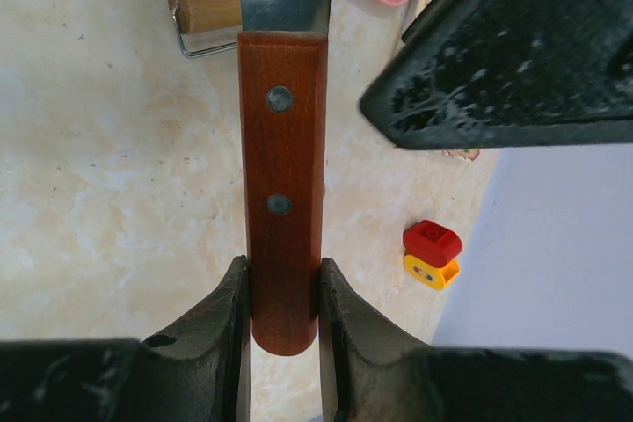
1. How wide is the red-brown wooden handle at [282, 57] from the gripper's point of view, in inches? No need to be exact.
1in
